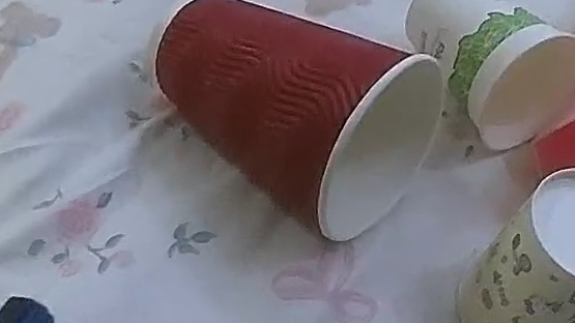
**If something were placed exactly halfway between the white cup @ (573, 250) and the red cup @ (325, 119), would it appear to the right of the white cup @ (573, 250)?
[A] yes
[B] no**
B

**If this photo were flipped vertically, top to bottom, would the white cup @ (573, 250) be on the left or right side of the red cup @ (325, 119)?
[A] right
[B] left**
A

